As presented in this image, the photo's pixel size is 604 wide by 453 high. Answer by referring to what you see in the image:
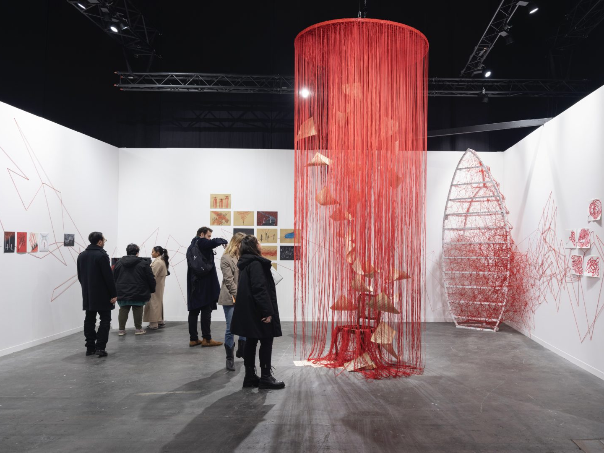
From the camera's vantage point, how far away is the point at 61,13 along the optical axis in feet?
21.0

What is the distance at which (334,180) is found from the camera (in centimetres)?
383

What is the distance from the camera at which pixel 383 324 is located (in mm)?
3905

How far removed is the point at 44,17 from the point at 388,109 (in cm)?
516

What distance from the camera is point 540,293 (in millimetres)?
5267

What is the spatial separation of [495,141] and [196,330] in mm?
5663

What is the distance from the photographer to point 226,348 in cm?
403

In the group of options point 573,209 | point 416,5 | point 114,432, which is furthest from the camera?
point 416,5

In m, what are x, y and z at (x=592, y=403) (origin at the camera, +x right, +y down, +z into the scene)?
(2.11, 1.29, 3.19)

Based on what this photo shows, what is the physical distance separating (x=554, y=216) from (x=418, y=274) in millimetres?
2205

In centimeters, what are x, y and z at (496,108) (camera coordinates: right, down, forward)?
(326, -197, 738)

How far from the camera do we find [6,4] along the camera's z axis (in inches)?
218

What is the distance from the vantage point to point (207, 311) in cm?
488

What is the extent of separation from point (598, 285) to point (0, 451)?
4595mm

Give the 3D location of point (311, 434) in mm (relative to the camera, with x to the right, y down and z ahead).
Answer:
(57, 1239, 2660)

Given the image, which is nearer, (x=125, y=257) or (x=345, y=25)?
(x=345, y=25)

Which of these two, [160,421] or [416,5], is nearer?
[160,421]

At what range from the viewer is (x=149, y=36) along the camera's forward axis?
7.10 meters

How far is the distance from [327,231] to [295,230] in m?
0.35

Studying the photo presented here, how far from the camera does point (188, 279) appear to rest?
193 inches

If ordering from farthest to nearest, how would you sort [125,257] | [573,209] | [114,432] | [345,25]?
[125,257]
[573,209]
[345,25]
[114,432]

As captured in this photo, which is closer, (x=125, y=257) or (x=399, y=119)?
(x=399, y=119)

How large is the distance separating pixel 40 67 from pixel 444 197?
5.92 metres
